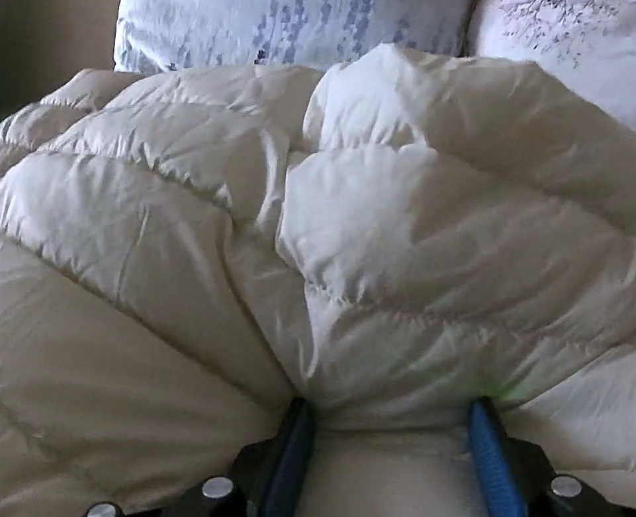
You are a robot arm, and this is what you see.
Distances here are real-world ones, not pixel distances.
Q: So how far is pixel (252, 494) from pixel (554, 451)? No need to be exact.
A: Around 79mm.
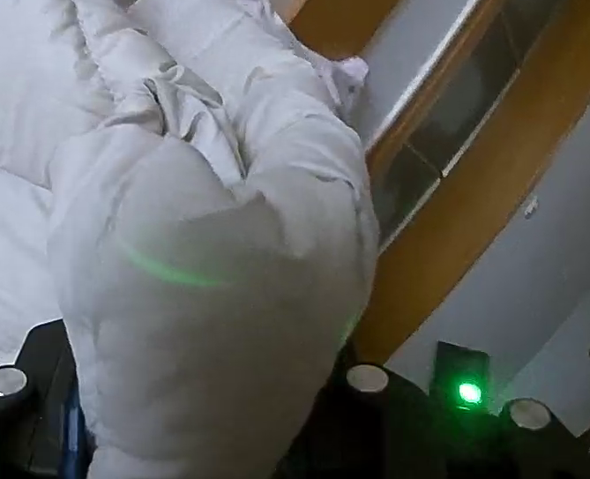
Q: So how far is pixel (399, 84) from pixel (519, 53)? No need to be exact.
A: Around 1121mm.
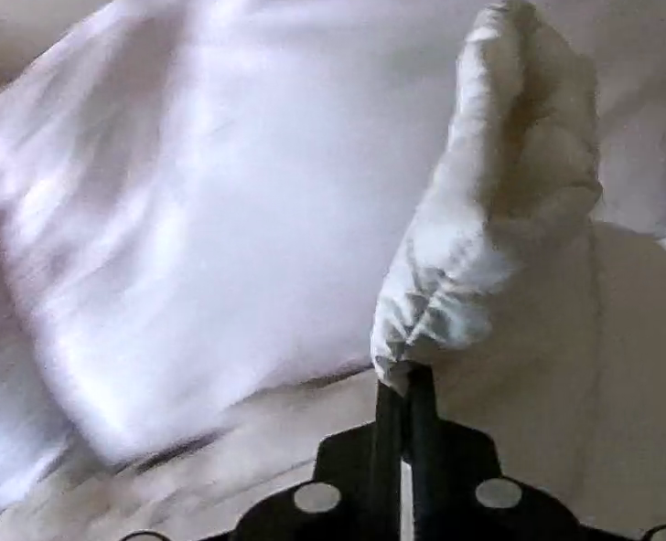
Q: So how far is pixel (218, 452) from pixel (110, 478)? No need to be exact.
A: Around 124mm.
